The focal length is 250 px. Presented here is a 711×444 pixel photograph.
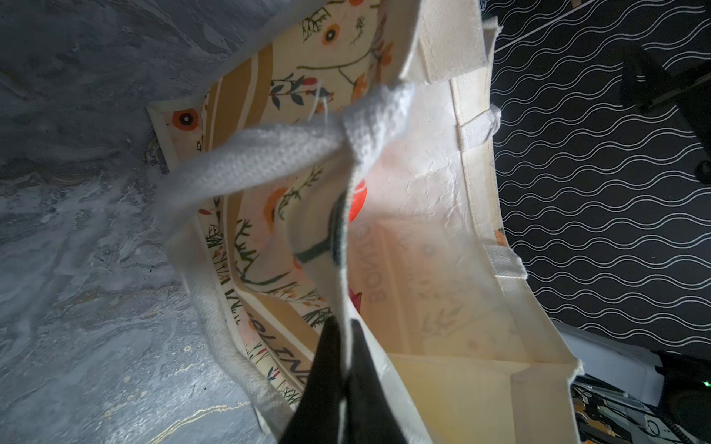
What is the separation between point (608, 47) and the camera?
0.561 meters

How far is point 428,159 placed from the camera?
0.943ft

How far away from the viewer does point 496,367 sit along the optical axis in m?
0.197

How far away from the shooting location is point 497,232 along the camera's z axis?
0.969 ft

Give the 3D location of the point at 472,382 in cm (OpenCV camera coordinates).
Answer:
(9.5, 12.4, 19.0)

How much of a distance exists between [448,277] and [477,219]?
0.084 m

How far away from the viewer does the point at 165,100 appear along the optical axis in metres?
0.284

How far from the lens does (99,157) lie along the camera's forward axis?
0.236m

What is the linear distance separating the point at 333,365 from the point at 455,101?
242 millimetres

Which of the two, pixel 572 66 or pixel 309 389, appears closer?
pixel 309 389

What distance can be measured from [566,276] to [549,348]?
0.619 metres

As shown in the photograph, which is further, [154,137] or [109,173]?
[154,137]

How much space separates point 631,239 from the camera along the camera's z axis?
56.3cm

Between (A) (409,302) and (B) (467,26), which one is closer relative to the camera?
(B) (467,26)

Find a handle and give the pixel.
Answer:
[269,154]

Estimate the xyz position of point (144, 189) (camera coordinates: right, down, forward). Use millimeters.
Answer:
(-208, -19, 254)

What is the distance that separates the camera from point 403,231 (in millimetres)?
310

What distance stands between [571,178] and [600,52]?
0.888ft
